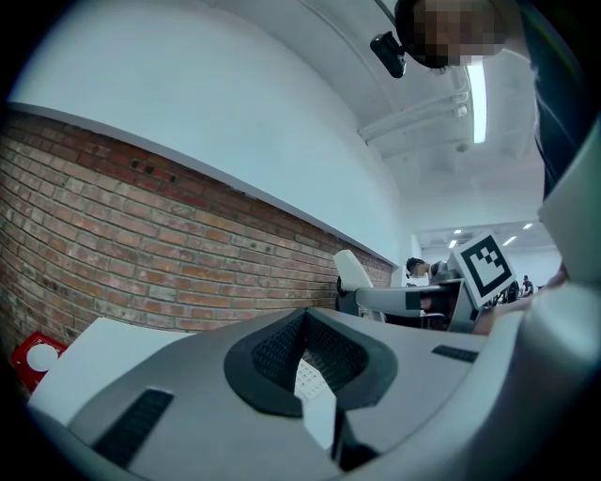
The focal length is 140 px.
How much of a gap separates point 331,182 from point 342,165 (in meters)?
0.272

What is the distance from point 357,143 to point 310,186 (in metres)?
1.083

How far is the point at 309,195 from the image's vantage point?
0.776m

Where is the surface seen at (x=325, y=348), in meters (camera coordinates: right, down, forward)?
(0.016, 0.071, 0.079)

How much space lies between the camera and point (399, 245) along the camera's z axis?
7.254 feet

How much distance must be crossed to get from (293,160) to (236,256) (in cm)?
57.8

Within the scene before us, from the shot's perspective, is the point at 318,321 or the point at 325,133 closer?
the point at 318,321

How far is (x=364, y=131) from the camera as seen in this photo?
1351mm

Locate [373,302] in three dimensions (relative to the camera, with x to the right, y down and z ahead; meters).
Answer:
(0.087, 0.077, 0.152)

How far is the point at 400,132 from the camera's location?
4.823 ft

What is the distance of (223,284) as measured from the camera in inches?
22.79

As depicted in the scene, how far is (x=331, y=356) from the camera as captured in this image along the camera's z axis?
0.240ft

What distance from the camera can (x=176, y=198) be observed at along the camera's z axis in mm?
462

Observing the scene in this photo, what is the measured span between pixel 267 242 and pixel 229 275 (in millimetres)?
252

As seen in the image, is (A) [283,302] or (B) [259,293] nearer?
(B) [259,293]

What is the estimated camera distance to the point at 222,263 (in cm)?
58.3

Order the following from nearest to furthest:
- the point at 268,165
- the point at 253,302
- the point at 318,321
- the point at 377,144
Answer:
the point at 318,321 → the point at 268,165 → the point at 253,302 → the point at 377,144

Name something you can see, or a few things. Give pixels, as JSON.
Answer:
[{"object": "white table", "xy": [99, 351]}]
